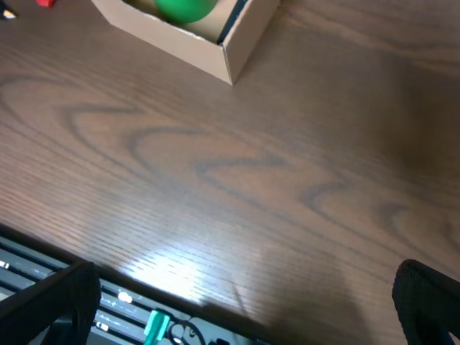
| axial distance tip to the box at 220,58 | 29 centimeters |
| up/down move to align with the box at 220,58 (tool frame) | 4 centimeters up |
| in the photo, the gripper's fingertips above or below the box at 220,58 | Below |
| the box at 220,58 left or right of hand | Left |
